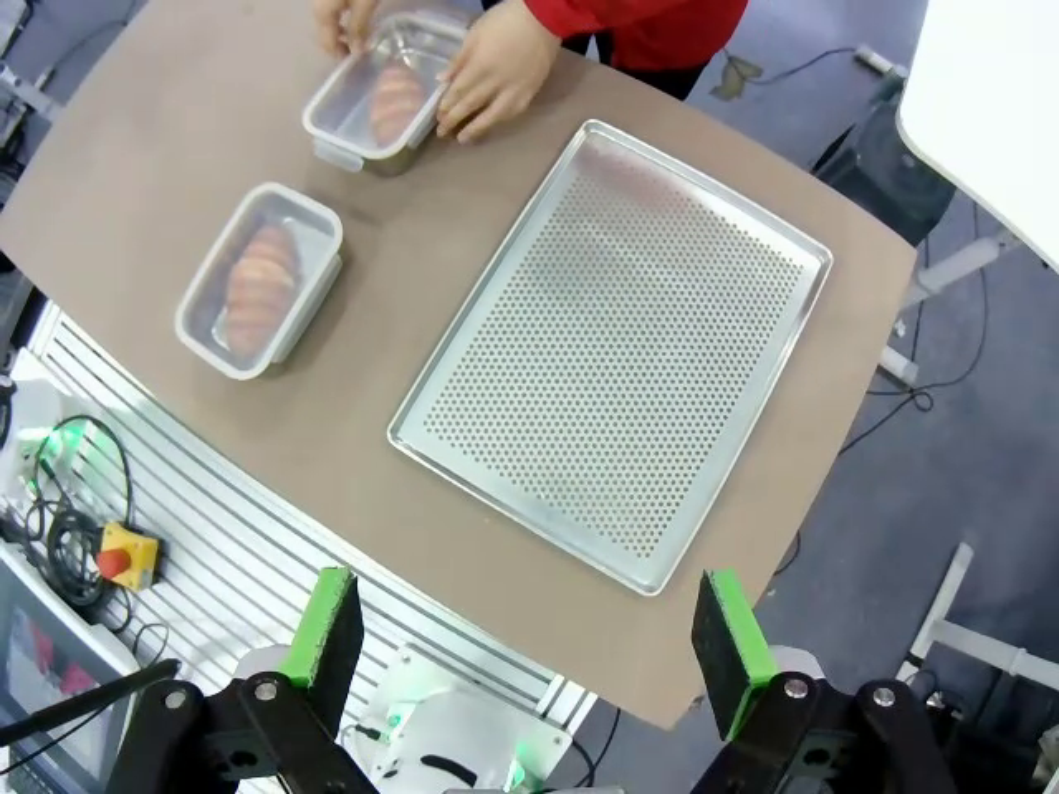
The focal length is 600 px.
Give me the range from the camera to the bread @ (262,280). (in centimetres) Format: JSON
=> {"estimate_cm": 56.7}
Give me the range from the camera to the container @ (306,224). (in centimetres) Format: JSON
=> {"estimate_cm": 60.4}
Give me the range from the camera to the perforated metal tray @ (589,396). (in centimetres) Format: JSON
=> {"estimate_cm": 57.8}
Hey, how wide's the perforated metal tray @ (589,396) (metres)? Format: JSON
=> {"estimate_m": 0.309}
